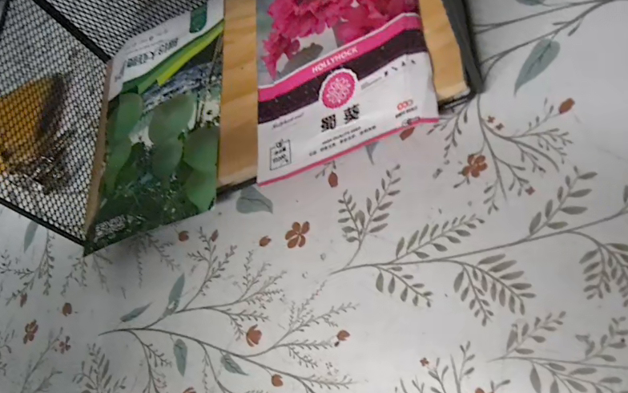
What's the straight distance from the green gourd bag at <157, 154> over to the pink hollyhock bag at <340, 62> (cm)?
15.0
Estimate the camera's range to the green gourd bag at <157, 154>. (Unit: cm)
40.8
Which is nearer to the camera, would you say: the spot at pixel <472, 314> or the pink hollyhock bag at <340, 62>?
spot at pixel <472, 314>
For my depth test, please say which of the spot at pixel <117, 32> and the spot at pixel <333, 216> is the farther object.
spot at pixel <117, 32>
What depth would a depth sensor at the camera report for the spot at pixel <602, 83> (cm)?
26.3
